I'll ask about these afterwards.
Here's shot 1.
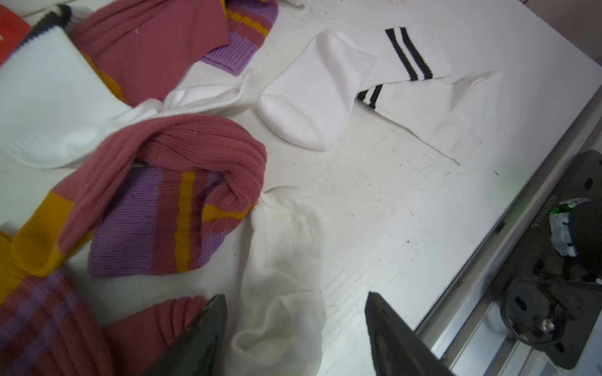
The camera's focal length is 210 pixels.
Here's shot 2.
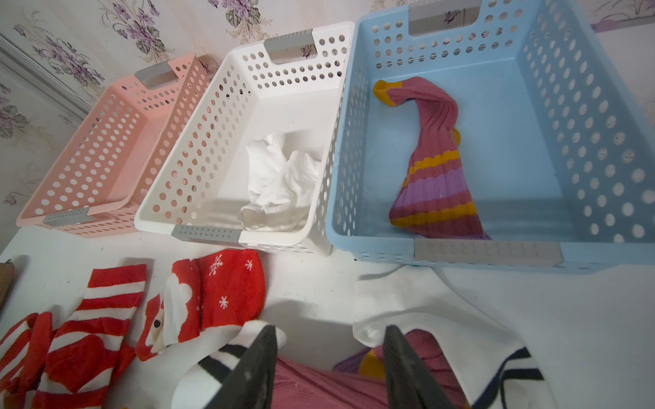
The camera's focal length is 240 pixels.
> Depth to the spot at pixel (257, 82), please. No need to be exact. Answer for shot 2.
around 0.41 metres
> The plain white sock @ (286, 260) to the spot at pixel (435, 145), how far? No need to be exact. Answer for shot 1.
around 0.18 metres
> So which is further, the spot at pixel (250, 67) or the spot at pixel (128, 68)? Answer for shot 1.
the spot at pixel (250, 67)
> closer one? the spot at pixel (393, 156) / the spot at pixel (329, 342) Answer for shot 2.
the spot at pixel (329, 342)
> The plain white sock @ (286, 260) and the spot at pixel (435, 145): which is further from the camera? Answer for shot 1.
the spot at pixel (435, 145)
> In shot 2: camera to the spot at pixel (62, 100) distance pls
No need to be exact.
around 0.57 metres
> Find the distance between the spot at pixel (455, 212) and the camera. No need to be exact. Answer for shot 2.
around 0.21 metres
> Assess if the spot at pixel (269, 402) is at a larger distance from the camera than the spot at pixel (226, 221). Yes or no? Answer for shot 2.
no
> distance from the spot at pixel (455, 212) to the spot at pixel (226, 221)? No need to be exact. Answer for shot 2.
around 0.28 metres
